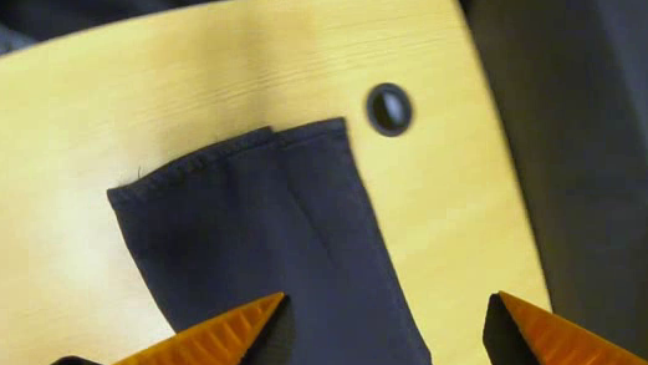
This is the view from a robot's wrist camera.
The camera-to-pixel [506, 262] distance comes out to 45.7 centimetres.
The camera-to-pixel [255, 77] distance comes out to 34.3 centimetres.
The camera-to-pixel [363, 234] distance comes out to 37.8 centimetres.
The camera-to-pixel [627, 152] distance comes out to 28.3 centimetres.
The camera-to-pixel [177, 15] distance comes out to 31.5 centimetres.
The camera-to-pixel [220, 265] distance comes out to 31.8 centimetres.
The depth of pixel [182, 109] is 31.9 centimetres.
